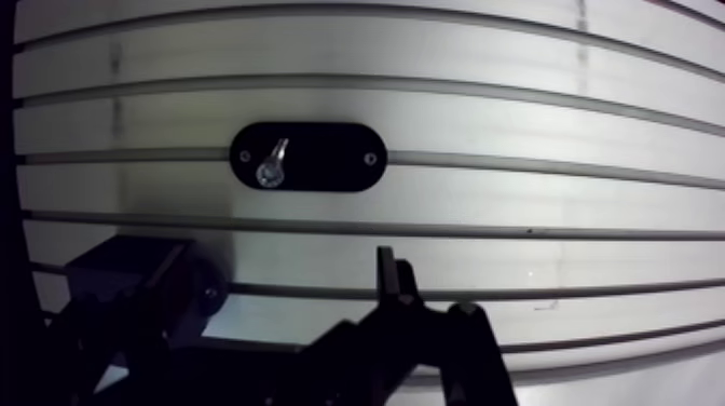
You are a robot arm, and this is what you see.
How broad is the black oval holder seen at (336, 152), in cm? 4.5cm.
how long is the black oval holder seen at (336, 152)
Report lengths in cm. 10.5cm.
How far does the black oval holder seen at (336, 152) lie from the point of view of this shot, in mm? 266mm.
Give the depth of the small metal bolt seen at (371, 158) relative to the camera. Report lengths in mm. 267mm.
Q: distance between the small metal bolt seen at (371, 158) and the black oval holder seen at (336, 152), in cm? 2.3cm.
